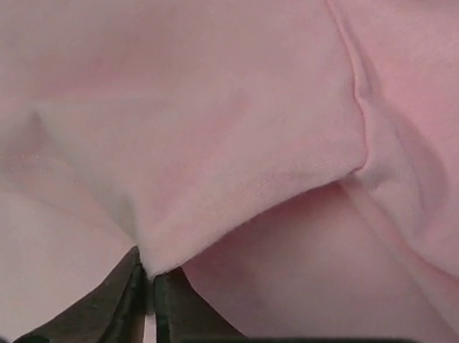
The horizontal offset in the image from the tool tip to the pink cloth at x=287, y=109 is 1.5in right.
Looking down the gripper's axis, the fingertips are behind the pink cloth by 0.6in.
